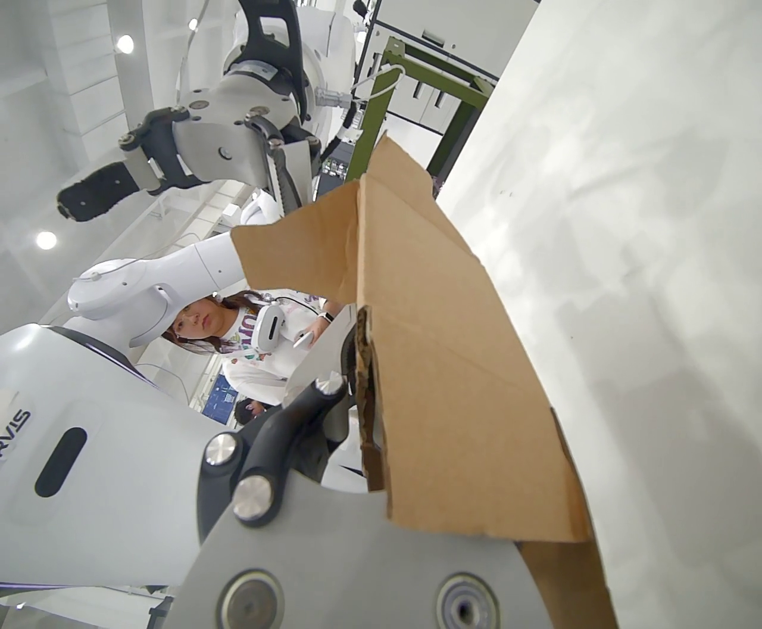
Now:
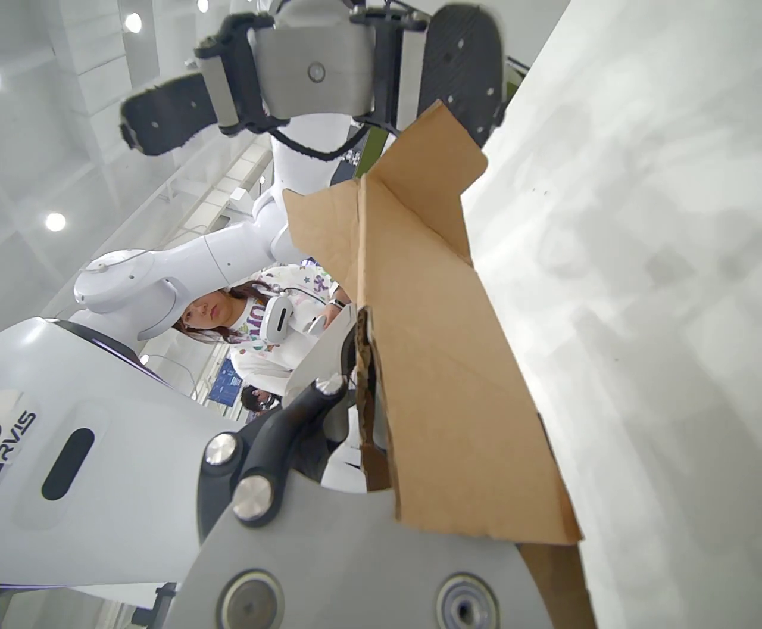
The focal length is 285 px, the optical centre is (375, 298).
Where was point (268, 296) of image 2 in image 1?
[259, 306]
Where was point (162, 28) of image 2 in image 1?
[153, 49]
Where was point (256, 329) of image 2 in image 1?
[247, 338]
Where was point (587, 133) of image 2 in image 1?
[544, 137]
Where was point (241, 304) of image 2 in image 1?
[233, 314]
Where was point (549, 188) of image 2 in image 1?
[514, 189]
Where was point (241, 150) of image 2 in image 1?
hidden
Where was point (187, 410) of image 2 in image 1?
[182, 414]
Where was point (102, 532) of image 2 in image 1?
[93, 530]
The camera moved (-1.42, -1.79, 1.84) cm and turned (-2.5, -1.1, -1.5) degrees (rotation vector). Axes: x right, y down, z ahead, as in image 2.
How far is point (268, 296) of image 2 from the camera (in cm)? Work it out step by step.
In image 1: (259, 306)
Lens distortion: small
With the camera's turn undone = (259, 306) rotated by (2.5, 1.1, 1.5) degrees = (265, 291)
Shift in y = 291 − 296 = -5 px, too small to triangulate
Estimated depth ≈ 90.1 cm
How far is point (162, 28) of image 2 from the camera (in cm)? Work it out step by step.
In image 1: (153, 49)
Lens distortion: too large to triangulate
Estimated depth ≈ 358.7 cm
